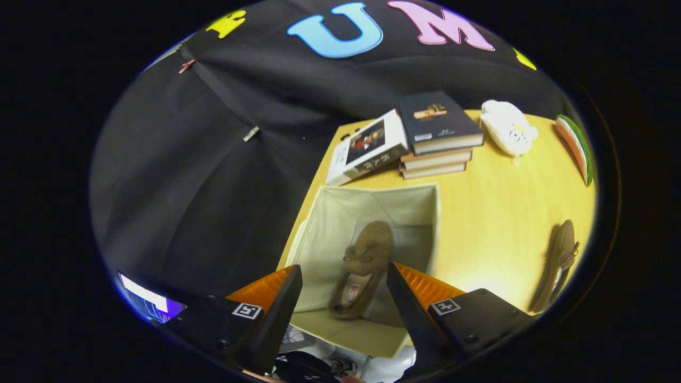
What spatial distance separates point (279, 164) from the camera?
0.886m

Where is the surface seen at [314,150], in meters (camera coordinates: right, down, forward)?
(-0.170, -0.304, 0.919)

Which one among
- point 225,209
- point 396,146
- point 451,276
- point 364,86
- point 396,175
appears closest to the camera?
point 451,276

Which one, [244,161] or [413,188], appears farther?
[244,161]

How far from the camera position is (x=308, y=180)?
1.024m

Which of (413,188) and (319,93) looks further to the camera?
(319,93)

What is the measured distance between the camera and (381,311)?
0.283m

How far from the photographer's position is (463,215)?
1.025ft

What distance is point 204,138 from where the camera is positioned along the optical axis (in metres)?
0.574

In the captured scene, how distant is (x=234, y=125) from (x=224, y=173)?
0.975ft

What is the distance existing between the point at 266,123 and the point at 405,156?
2.437 ft

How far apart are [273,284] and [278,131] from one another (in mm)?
900

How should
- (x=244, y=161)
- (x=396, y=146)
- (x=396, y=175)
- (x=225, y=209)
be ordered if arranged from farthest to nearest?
1. (x=244, y=161)
2. (x=225, y=209)
3. (x=396, y=175)
4. (x=396, y=146)

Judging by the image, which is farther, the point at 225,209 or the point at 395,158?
the point at 225,209

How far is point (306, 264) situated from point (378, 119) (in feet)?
1.525

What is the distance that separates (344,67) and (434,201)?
0.649 meters

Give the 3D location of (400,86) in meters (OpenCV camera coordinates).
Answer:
(0.211, -0.491, 0.515)

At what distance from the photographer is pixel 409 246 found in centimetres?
33.8

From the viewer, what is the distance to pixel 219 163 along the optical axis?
2.120 ft

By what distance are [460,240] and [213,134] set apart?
40.72 inches

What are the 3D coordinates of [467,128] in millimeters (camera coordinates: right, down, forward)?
(261, -172, 278)

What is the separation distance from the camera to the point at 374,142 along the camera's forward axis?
41.5 centimetres

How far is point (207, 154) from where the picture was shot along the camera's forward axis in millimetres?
596
